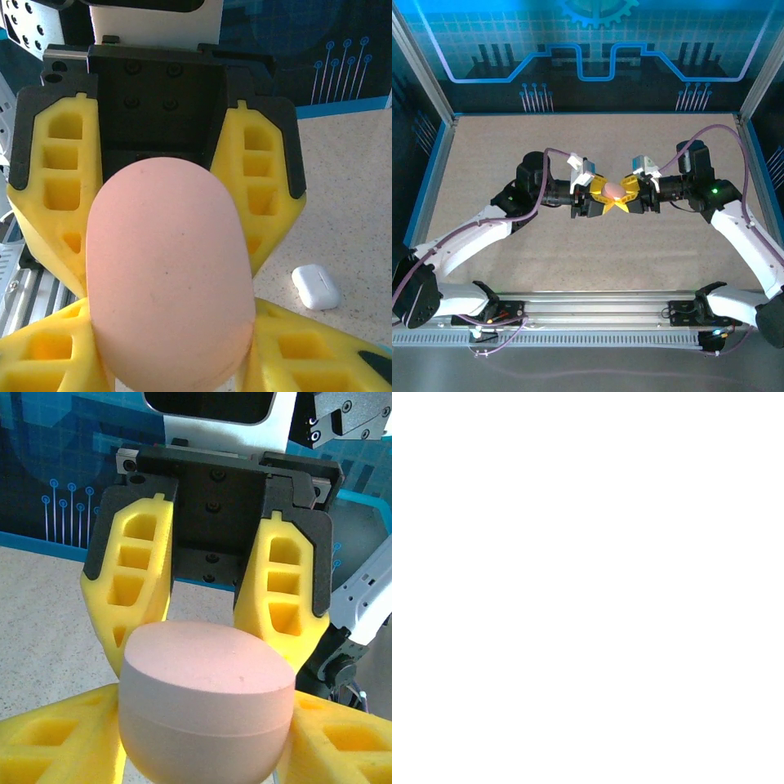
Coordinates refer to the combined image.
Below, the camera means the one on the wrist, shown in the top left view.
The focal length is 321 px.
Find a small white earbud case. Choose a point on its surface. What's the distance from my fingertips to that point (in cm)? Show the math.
Where the fingertips would meet: at (175, 317), depth ≈ 9.3 cm
Small white earbud case: at (315, 286), depth ≈ 38.8 cm
Forward = object depth − fingertip depth = 38.8 − 9.3 = 29.5 cm
Right of the fingertips ≈ 17.5 cm
Down from the fingertips ≈ 7.1 cm
Distance = √(forward² + right² + down²) = √(29.5² + 17.5² + 7.1²) = 35.0 cm
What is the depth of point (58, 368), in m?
0.06
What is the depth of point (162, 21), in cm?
12.5
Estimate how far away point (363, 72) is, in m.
0.74
